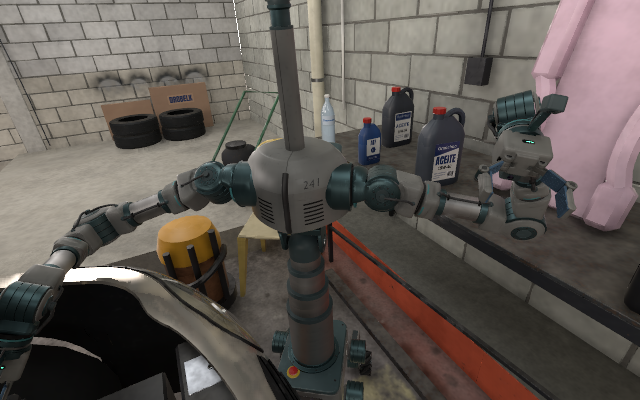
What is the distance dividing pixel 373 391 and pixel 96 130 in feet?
16.29

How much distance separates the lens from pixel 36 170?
3667mm

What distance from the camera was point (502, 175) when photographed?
0.55 m

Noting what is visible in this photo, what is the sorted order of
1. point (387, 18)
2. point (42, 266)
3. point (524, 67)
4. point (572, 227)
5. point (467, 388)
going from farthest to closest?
point (387, 18), point (467, 388), point (524, 67), point (572, 227), point (42, 266)

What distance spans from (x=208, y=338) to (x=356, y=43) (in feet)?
7.28

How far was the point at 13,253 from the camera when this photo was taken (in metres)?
2.19

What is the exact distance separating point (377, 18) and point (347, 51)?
1.427 ft

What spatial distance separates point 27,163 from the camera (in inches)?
153.87

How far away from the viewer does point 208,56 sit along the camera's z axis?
4.84 meters

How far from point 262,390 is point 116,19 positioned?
202.03 inches

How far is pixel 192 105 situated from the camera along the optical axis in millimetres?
4872

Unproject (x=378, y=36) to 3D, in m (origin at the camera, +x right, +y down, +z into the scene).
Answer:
(0.385, -1.076, 2.115)

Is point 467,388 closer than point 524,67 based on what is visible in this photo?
No

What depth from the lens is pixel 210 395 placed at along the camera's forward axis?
686mm

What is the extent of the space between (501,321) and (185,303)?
1.42 m

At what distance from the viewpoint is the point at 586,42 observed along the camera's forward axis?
1.02m

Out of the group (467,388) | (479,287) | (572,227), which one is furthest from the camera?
(479,287)

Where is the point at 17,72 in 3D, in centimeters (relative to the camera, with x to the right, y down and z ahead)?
(-372.8, -157.1, 396.2)

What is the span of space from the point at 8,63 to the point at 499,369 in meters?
5.71

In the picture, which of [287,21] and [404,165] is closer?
[287,21]

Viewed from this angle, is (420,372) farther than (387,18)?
No

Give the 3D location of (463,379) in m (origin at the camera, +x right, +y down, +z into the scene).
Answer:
(0.675, 0.845, 1.513)

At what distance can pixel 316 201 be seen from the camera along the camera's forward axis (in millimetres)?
801
